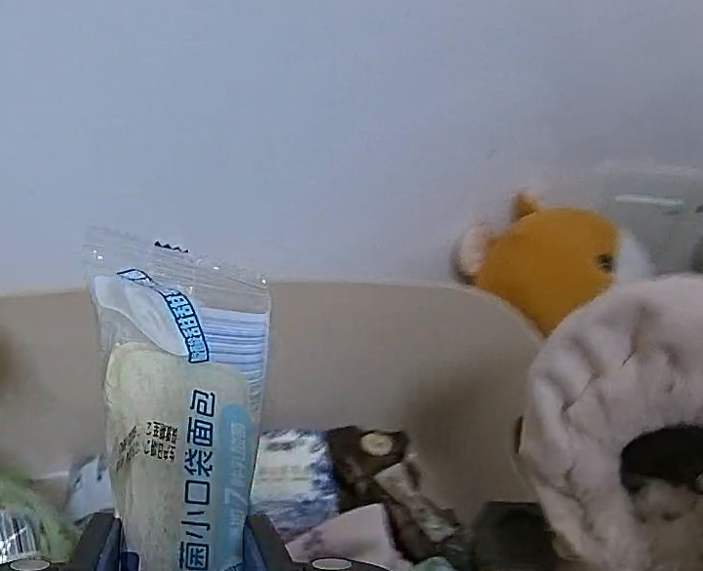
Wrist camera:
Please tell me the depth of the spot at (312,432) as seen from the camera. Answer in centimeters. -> About 38.9 cm from the camera.
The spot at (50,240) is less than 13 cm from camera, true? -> No.
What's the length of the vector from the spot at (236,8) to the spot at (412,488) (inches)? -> 9.9 in
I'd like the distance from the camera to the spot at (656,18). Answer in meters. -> I'd estimate 0.381 m.
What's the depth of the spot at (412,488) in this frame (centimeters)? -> 37.3 cm from the camera.
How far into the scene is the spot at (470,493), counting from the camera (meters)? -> 0.386 m or so.
